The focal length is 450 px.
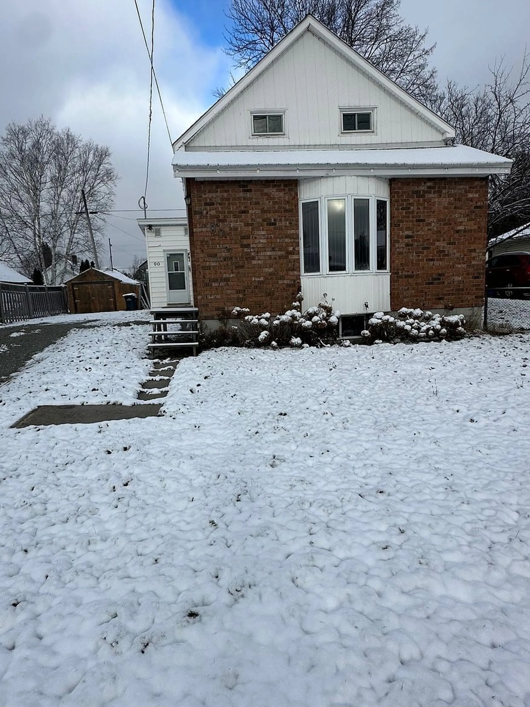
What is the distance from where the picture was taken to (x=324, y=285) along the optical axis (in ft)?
33.4

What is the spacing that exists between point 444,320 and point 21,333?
13.0 m

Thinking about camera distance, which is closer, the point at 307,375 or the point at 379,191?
the point at 307,375

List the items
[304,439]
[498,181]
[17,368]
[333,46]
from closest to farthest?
[304,439] → [17,368] → [333,46] → [498,181]

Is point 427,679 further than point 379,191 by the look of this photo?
No

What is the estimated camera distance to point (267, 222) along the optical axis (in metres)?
10.0

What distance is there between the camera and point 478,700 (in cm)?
192

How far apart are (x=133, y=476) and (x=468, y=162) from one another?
32.4 feet

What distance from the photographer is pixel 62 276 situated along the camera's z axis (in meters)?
36.9

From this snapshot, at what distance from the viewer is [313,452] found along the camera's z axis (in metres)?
4.44

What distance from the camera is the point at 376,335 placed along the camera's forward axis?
9.97 meters

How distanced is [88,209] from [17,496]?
1465 inches

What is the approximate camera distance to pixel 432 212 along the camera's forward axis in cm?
1059

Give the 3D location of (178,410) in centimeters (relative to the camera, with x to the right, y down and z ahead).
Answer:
(-115, 76, 589)

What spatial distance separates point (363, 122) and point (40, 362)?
9.85 metres

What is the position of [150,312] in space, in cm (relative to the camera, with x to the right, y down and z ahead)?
(-373, -131, 1446)

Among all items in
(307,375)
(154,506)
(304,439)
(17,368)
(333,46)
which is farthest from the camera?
(333,46)

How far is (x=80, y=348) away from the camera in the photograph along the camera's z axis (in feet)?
35.6

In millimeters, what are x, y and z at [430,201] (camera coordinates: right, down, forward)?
(3800, -3485, 10539)

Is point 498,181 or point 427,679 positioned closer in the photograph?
point 427,679

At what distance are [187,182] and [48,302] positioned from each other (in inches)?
754

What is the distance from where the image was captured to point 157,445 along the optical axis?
4747 millimetres

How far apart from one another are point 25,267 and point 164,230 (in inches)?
1046
